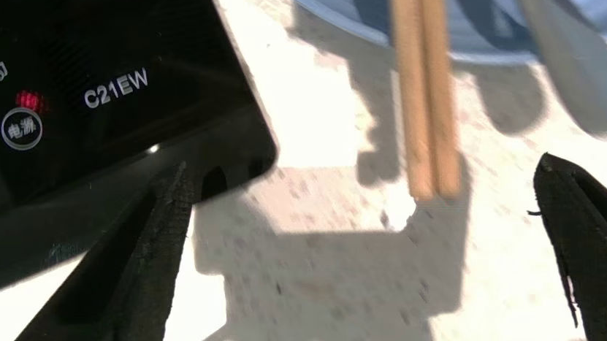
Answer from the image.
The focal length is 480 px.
**Question:** What distance is there between the spot at pixel column 301, row 253 and the spot at pixel column 136, row 4?
A. 98 millimeters
B. 187 millimeters
C. 51 millimeters
D. 358 millimeters
**Answer:** A

**Question:** How far does the spot at pixel column 136, row 4 lie from the point of view of this shot?
A. 159 millimeters
B. 107 millimeters
**Answer:** A

**Question:** Is the spot at pixel column 249, row 7 more than 300 millimeters from where the picture was taken?
A. No
B. Yes
**Answer:** A

**Question:** Along the viewing direction, how far away is the spot at pixel column 301, row 253?
A. 316 millimeters
B. 159 millimeters
C. 630 millimeters
**Answer:** B

**Question:** i need the depth for the spot at pixel column 184, row 139
A. 383 millimeters
B. 156 millimeters
C. 599 millimeters
D. 244 millimeters
**Answer:** B

**Question:** From this vantage point, how far off is the spot at pixel column 258, row 48?
A. 96 millimeters
B. 56 millimeters
C. 162 millimeters
**Answer:** C

**Question:** From this vantage point, how far off is the spot at pixel column 199, row 19?
A. 159 millimeters
B. 74 millimeters
**Answer:** A

**Question:** In three-dimensional space, how far apart are the spot at pixel column 184, row 139 and the spot at pixel column 199, row 19?
A. 70 millimeters
B. 39 millimeters
**Answer:** B

